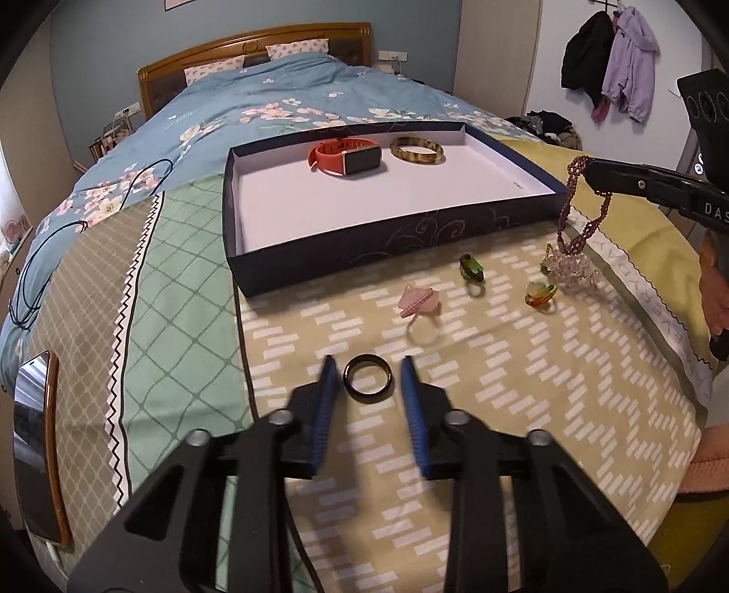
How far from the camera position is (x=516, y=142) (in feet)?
1.154

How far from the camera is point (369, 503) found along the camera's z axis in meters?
0.091

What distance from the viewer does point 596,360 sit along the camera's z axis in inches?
5.19

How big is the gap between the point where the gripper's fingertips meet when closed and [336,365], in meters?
0.015

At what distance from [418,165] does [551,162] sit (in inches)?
10.27

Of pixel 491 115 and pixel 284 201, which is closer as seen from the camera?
pixel 284 201

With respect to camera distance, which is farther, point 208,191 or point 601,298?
point 208,191

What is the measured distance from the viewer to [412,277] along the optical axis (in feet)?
0.564

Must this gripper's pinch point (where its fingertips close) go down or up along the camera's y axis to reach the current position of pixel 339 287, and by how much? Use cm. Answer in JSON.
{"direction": "up", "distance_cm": 3.9}

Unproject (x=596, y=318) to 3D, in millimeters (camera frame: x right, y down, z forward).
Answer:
(166, 18, 153)

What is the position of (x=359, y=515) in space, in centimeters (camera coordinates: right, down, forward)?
(-0.3, 8.9, 8.8)

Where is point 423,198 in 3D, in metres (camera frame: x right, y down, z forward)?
(0.049, -0.082, 0.230)

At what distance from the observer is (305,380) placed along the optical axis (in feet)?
0.414

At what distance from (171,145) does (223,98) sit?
0.399m

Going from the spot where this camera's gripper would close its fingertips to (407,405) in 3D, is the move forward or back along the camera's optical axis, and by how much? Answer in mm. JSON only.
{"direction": "back", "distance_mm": 27}

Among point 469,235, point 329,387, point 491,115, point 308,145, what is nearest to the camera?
point 329,387

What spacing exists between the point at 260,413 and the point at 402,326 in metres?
0.085

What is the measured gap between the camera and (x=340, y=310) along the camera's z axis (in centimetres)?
15.4

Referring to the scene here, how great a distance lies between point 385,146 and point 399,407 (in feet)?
0.954

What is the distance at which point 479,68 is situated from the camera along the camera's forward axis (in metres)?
1.683

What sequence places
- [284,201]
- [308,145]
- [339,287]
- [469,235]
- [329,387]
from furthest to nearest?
[308,145], [284,201], [469,235], [339,287], [329,387]

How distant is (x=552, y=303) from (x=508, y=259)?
46 millimetres

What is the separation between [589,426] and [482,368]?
0.078 m

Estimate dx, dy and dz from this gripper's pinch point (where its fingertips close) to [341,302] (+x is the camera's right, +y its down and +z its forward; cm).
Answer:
(-1.4, -3.0, 2.7)

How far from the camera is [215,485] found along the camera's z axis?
2.18 inches

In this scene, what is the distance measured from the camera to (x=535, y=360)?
13.5cm

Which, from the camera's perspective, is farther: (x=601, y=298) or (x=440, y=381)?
(x=601, y=298)
